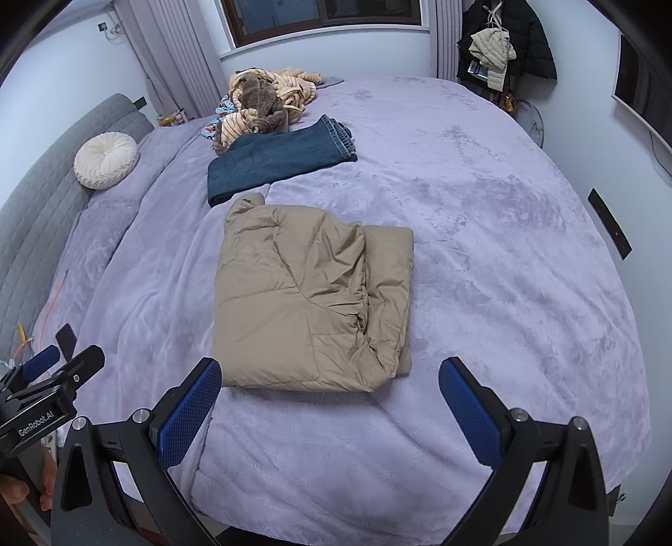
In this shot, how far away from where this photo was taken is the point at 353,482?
26.7cm

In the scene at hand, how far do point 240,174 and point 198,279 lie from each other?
0.335m

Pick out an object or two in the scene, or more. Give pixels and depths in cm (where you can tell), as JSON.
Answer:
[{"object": "lavender bed cover", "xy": [496, 261], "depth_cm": 39.7}, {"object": "round cream cushion", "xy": [106, 160]}, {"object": "tan puffer jacket", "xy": [311, 294], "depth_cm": 32.7}]

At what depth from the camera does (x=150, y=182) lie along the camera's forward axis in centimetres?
85.8

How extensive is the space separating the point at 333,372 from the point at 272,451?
167mm

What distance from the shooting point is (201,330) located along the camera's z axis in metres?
0.419

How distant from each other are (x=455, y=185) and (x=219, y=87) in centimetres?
197.7

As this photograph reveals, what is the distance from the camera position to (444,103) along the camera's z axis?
0.801m

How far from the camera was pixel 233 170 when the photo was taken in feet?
2.122

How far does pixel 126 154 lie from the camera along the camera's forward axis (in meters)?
0.848

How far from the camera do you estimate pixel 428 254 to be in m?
0.430

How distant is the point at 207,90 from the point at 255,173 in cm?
167.1

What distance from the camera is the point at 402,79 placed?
101.2 cm

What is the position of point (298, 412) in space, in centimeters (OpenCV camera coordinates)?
(-4.3, 18.3, 33.8)

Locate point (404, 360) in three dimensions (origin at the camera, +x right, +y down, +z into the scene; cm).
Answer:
(10.1, 9.9, 32.0)

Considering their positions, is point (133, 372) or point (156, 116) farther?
point (156, 116)

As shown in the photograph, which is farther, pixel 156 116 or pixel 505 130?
pixel 156 116

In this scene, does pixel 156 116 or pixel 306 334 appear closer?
pixel 306 334
